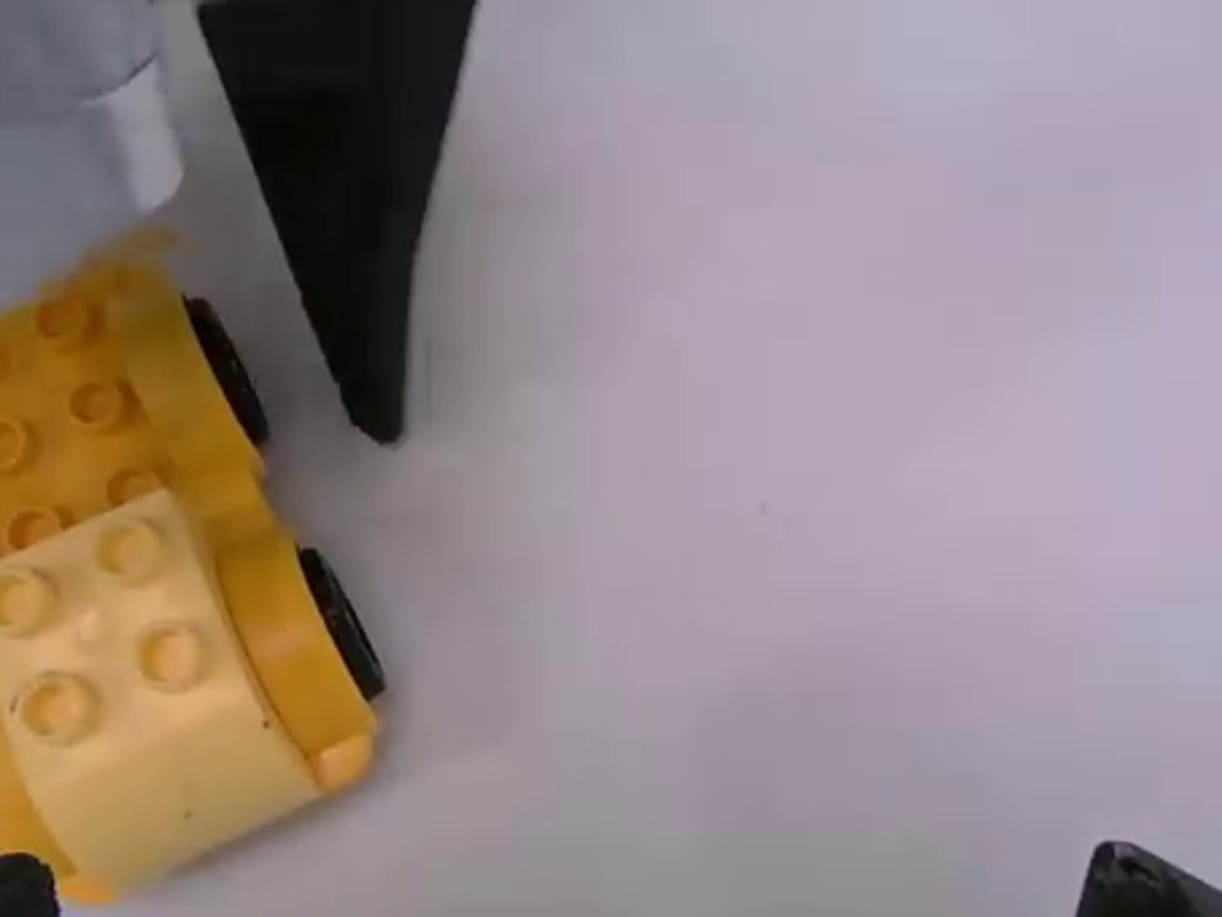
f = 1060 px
[request] What does the light yellow block located at (144,734) measure lengthwise? Reply in plain English.
[reply] The longest side of the light yellow block located at (144,734) is approximately 4.9cm.
[request] Can the hand, opened 2cm, get around the light yellow block located at (144,734)?
[reply] No
[request] How far away from the viewer does the light yellow block located at (144,734) sit? Reply in plain English.
[reply] The light yellow block located at (144,734) sits 14.0cm from the camera.
